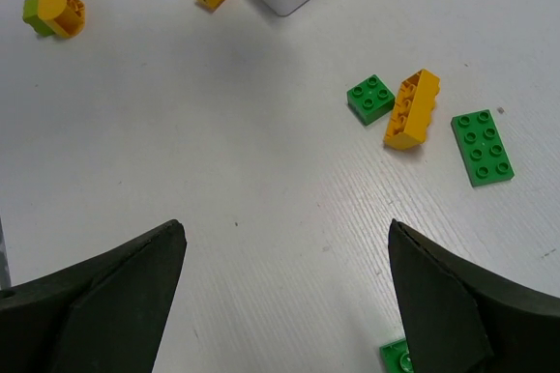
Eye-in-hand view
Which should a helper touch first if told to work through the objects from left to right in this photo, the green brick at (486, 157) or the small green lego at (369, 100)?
the small green lego
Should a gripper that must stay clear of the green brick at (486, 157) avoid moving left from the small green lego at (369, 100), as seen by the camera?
no
